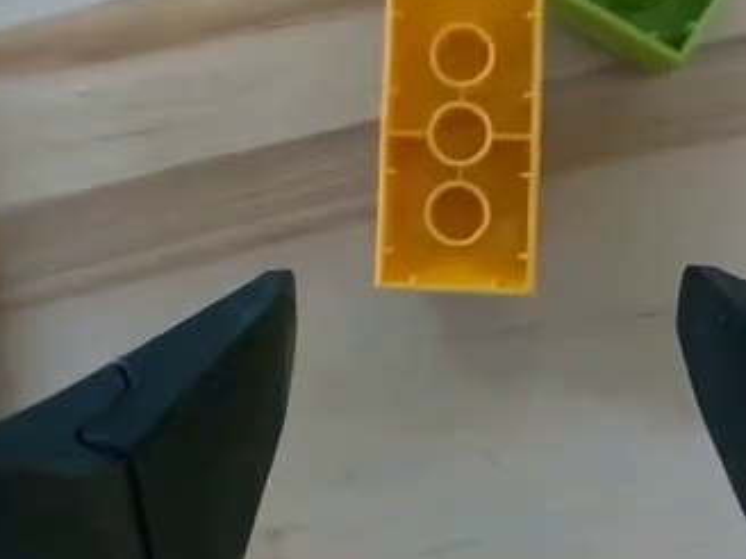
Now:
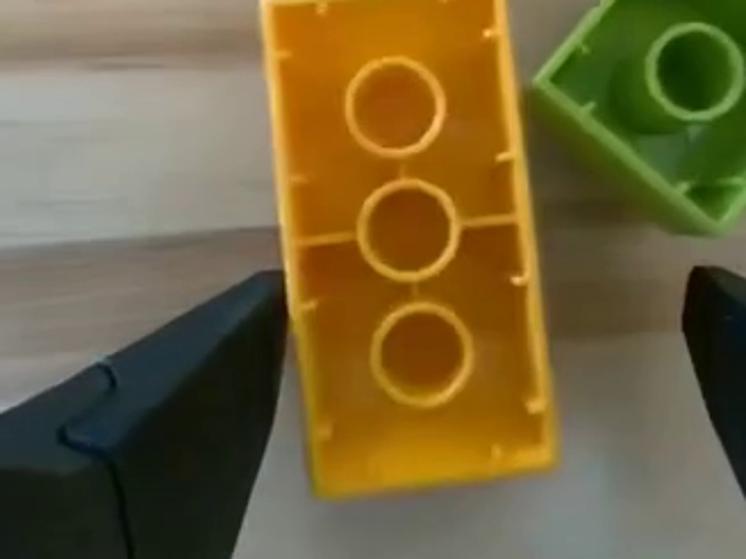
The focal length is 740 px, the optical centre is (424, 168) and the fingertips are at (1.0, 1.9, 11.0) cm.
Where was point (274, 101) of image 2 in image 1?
[387, 40]
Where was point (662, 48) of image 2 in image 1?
out of view
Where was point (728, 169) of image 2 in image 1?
[689, 18]
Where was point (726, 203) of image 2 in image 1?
[687, 40]
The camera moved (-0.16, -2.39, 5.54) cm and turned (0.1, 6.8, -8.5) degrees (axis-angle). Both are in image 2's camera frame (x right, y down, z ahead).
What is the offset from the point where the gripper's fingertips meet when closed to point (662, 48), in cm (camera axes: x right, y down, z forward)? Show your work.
Same point in image 1: out of view, so can't triangulate
Depth ≈ 9.9 cm
Right of the camera = (x - centre x) × depth / focal length = (662 - 424) × 9.9 / 740 = 3.2 cm
Down from the camera = (y - centre y) × depth / focal length = (48 - 168) × 9.9 / 740 = -1.6 cm
From the fingertips = (right, down, depth) - fingertips = (3.2, -1.6, 9.9) - (1.0, 1.9, 11.0) = (2.2, -3.5, -1.1) cm
Would closing now pinch that exact spot? no
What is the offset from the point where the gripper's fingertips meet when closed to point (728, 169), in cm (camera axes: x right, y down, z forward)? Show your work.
Same point in image 1: (689, 18)
Lens distortion: small
Without the rotation = (689, 18) rotated by (-0.1, -6.8, 8.5) degrees = (612, 58)
Parallax in x = 612 - 728 = -116 px
Pixels from centre = 612 - 424 = 188 px
Depth = (focal length × move right - pixels from centre × move ahead) / parallax = (740 × (-0.16) - 188 × 5.54) / (-116) = (-118.4 - 1041.52) / (-116) = -1159.92 / (-116) = 10.0 cm
Right of the camera = (x - centre x) × depth / focal length = (728 - 424) × 10.0 / 740 = 4.1 cm
Down from the camera = (y - centre y) × depth / focal length = (169 - 168) × 10.0 / 740 = 0.0 cm
From the fingertips = (right, down, depth) - fingertips = (4.1, 0.0, 10.0) - (1.0, 1.9, 11.0) = (3.1, -1.9, -1.0) cm
Would closing now pinch that exact spot? no
